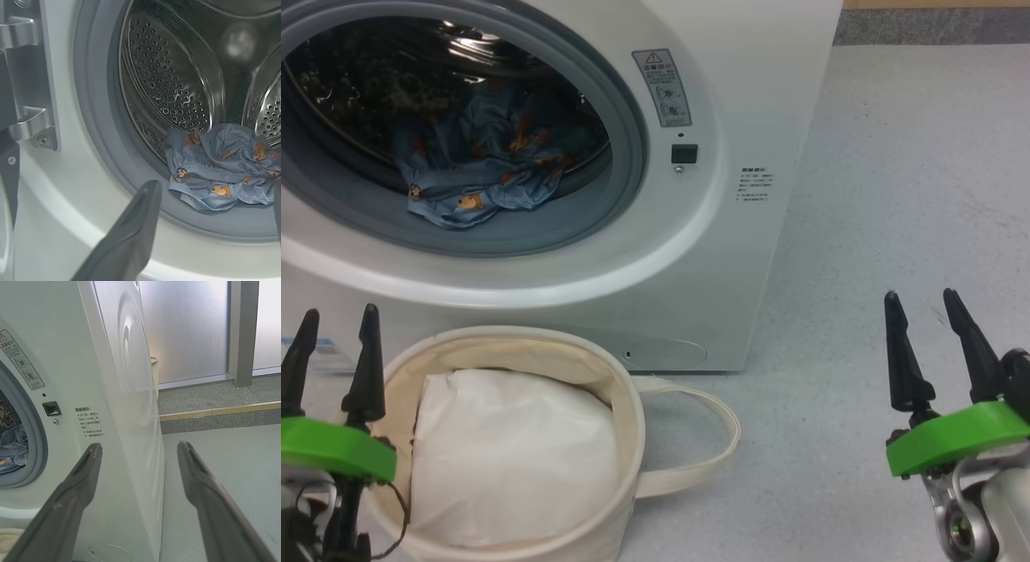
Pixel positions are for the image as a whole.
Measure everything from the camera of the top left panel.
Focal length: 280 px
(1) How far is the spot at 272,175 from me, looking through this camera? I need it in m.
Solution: Its depth is about 0.374 m.
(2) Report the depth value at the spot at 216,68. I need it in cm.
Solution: 59.5 cm.
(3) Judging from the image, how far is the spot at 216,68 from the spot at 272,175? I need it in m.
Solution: They're about 0.300 m apart.
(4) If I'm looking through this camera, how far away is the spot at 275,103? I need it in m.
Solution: I'd say 0.596 m.
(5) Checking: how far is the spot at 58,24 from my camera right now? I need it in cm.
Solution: It's about 25.6 cm away.
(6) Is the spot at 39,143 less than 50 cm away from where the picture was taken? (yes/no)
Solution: Yes.
